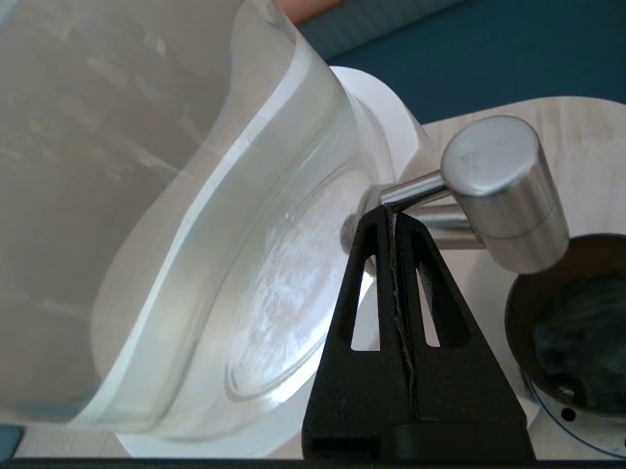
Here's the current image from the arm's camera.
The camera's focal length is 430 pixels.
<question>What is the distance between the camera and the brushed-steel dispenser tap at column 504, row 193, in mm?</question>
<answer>~100 mm</answer>
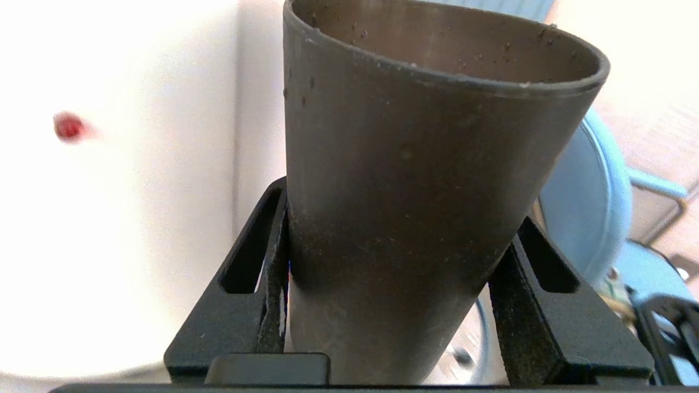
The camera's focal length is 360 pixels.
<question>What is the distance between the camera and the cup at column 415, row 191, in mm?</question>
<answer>~67 mm</answer>
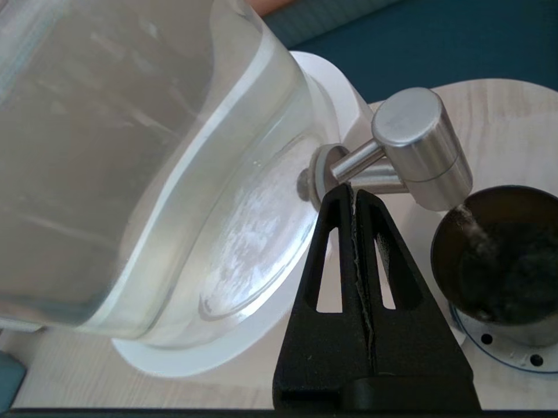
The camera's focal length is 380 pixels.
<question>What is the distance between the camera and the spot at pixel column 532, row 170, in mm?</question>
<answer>~335 mm</answer>
